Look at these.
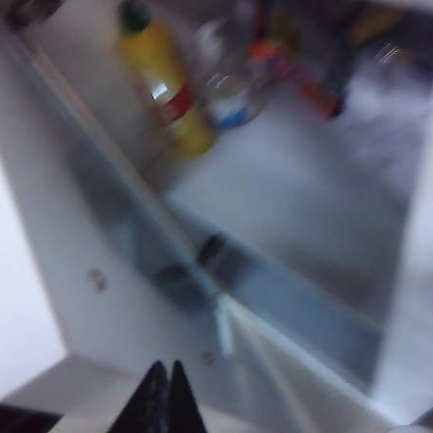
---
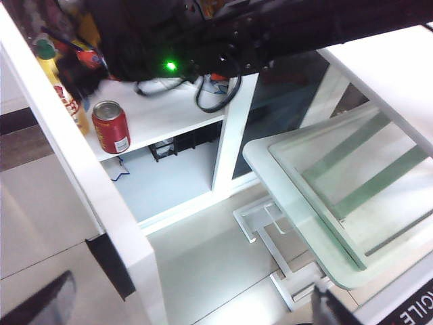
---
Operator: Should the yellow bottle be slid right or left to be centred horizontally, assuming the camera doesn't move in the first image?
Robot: Right.
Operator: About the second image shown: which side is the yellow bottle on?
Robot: Left.
